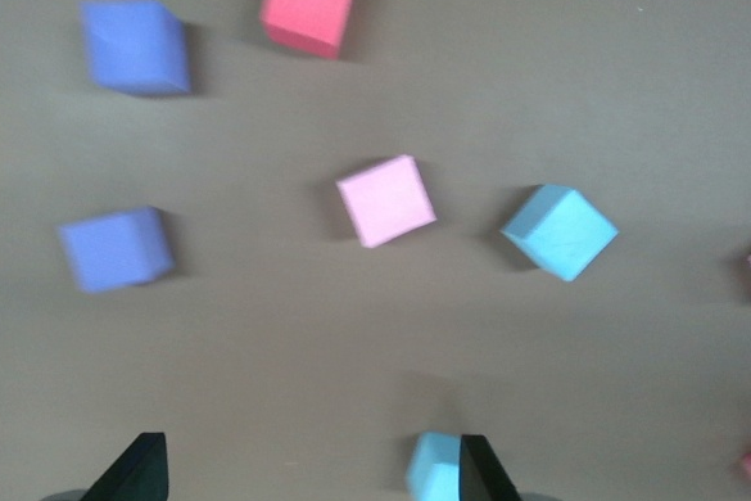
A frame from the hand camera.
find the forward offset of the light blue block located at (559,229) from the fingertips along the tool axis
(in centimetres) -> 27.4 cm from the fingertips.
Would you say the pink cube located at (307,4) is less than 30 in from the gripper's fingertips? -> yes
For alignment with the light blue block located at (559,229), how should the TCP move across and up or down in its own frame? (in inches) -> You'd move 7.7 in to the right and 3.0 in up.
